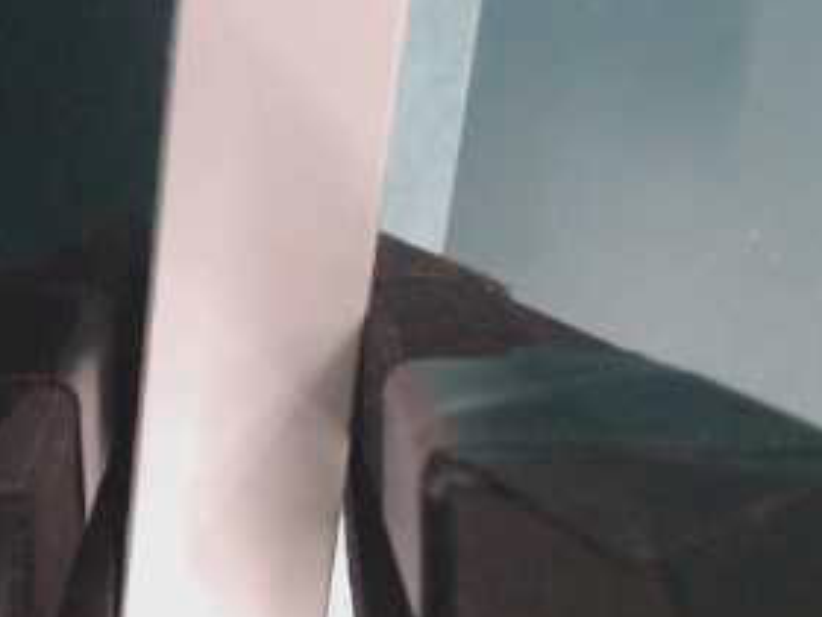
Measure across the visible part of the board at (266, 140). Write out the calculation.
True size ≈ 1.5 cm
Endpoints: (165, 132), (390, 151)
Size in pixels = √((390 − 165)² + (151 − 132)²) = 226 px
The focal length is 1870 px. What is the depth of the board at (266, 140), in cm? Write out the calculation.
Distance from the camera = focal length × true size ÷ size in pixels = 1870 × 1.5 ÷ 226 = 12.4 cm
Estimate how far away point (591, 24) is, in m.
0.169
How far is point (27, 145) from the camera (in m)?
0.169
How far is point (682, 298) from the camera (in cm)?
17.7
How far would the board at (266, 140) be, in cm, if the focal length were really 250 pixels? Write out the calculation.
Distance from the camera = focal length × true size ÷ size in pixels = 250 × 1.5 ÷ 226 = 1.7 cm
